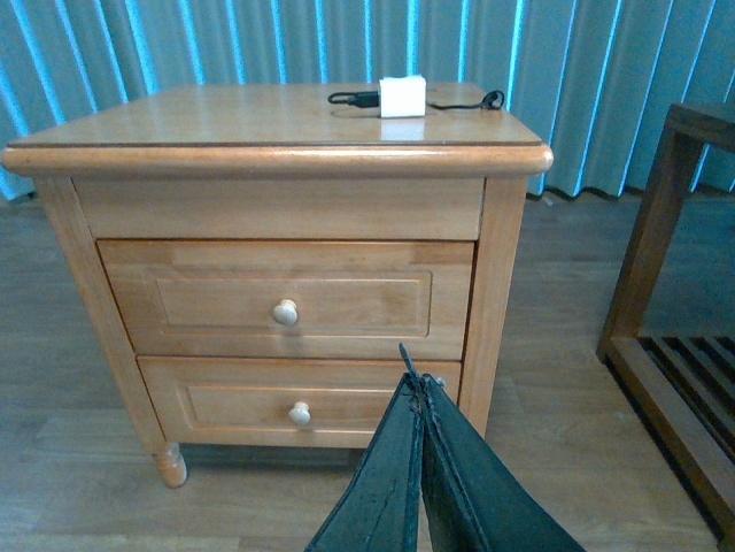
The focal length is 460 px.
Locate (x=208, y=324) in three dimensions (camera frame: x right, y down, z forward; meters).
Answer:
(-0.171, 0.046, 0.490)

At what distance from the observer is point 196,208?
41.8 cm

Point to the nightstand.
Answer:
(277, 128)

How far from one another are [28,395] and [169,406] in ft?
1.564

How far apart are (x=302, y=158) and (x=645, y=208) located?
0.661 metres

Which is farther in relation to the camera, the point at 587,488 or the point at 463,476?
the point at 587,488

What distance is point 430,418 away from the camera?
8.3cm

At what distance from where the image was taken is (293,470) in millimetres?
682

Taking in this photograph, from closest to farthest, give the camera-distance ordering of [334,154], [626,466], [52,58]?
1. [334,154]
2. [626,466]
3. [52,58]

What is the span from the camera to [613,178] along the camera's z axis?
63.23 inches

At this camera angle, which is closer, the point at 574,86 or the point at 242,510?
the point at 242,510

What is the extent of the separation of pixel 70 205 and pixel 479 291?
1.300 feet

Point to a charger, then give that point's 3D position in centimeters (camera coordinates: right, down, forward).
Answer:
(402, 94), at (3.5, -19.2, 47.0)

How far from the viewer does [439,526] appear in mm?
78

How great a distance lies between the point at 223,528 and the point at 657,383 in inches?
28.39

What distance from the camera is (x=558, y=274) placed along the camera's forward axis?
1.177 m

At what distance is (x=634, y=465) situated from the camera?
0.682 m

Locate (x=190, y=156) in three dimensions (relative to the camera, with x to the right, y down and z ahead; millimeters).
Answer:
(-150, -105, 383)

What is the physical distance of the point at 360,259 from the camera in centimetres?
44.1
